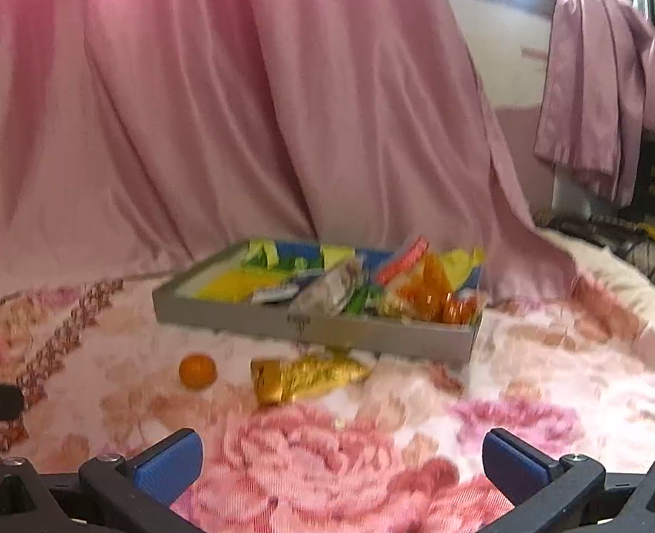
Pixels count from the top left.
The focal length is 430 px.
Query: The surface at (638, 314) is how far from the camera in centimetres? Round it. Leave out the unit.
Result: 38
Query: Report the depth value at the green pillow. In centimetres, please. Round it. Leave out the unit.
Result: No green pillow in this image
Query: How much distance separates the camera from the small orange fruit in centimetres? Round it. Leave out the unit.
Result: 35
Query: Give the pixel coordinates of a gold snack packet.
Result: (305, 376)
